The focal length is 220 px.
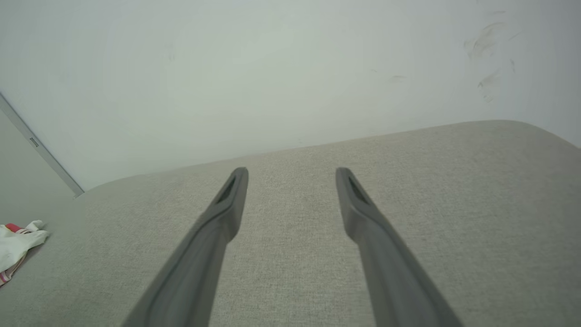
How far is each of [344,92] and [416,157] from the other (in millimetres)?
288

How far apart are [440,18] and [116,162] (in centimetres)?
107.3

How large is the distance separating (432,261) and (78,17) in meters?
0.920

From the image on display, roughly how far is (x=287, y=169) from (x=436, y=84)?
43.3 centimetres

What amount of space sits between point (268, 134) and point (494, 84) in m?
0.587

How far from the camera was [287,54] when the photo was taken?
1.787 feet

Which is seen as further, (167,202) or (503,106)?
(503,106)

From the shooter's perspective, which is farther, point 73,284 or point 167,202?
point 167,202

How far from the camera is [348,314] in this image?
0.193m

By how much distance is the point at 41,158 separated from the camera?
813 millimetres

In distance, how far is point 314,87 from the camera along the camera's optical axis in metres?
0.578

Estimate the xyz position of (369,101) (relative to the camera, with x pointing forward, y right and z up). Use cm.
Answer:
(57.7, 21.1, 15.2)

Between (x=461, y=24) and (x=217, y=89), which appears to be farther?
(x=217, y=89)

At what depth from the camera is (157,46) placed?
1.884 ft

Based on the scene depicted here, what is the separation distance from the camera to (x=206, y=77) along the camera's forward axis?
599 mm

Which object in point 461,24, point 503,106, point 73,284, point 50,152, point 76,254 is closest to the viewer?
point 73,284

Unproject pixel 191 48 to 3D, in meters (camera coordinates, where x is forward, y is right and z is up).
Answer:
(0.566, -0.250, 0.288)

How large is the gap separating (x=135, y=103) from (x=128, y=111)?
4.4 centimetres

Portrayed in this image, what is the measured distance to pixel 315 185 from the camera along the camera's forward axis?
34.8 cm

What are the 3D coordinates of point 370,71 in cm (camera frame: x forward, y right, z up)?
(54.0, 19.9, 21.6)

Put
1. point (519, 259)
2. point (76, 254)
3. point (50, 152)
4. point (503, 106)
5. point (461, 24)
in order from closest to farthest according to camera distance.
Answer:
point (519, 259)
point (76, 254)
point (461, 24)
point (503, 106)
point (50, 152)

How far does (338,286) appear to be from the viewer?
8.37 inches

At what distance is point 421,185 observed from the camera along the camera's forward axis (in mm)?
297
